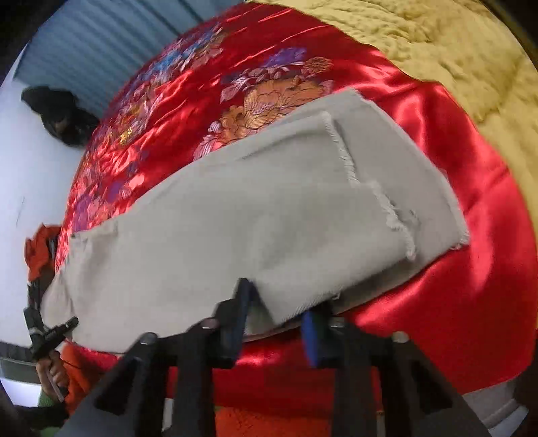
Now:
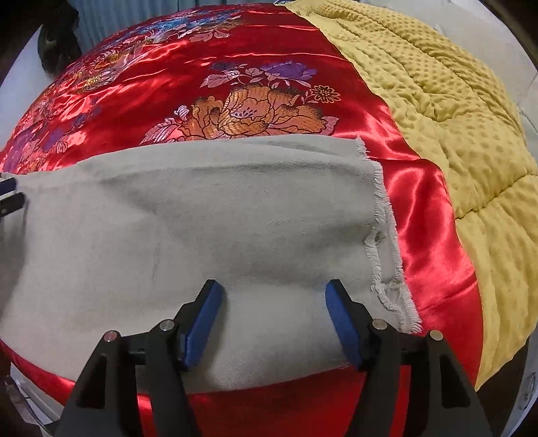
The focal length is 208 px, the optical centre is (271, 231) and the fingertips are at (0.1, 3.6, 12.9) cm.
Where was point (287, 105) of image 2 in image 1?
[291, 87]
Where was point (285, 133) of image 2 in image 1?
[294, 108]
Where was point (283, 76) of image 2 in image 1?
[280, 64]
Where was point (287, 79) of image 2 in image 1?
[284, 66]
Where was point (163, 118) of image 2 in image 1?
[202, 138]
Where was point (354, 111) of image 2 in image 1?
[347, 67]
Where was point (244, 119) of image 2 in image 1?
[262, 112]
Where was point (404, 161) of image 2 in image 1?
[404, 90]
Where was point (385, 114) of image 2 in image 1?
[378, 56]
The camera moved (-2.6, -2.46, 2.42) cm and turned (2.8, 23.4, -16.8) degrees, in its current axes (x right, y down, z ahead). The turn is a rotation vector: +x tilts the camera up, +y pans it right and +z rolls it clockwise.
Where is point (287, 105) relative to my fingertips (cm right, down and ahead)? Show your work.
Match in image 1: (291, 87)
Lens distortion: too large to triangulate
Depth ≈ 16.3 cm
Right of the camera ≈ 1.5 cm
Down from the camera ≈ -11.5 cm
From the fingertips = (right, down, depth) - fingertips = (1.5, -11.5, 16.3) - (0.1, 3.6, 12.9) = (1.4, -15.1, 3.4) cm
If I closed now, would that point be between the fingertips? no
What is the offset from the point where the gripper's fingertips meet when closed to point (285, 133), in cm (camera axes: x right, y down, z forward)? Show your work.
Match in image 1: (294, 108)
Lens distortion: too large to triangulate
Depth ≈ 14.6 cm
Right of the camera ≈ 1.1 cm
Down from the camera ≈ -7.5 cm
From the fingertips = (right, down, depth) - fingertips = (1.1, -7.5, 14.6) - (0.1, 3.6, 12.9) = (1.0, -11.1, 1.7) cm
If I closed now, would that point be between the fingertips? no
